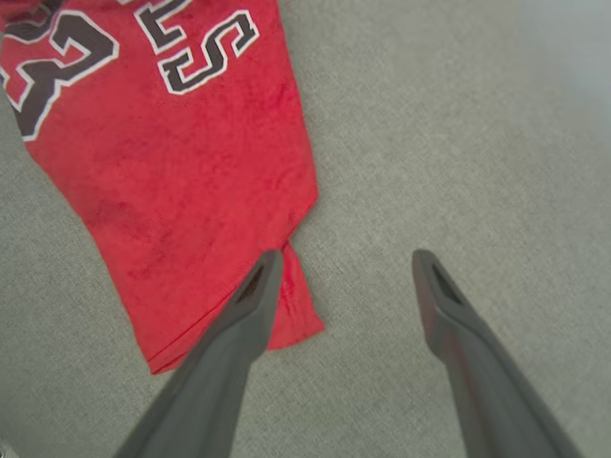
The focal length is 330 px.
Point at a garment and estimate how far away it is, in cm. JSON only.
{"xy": [151, 85], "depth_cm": 17.9}
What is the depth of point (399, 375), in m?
0.215
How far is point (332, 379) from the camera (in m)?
0.208
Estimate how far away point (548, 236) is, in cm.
25.3
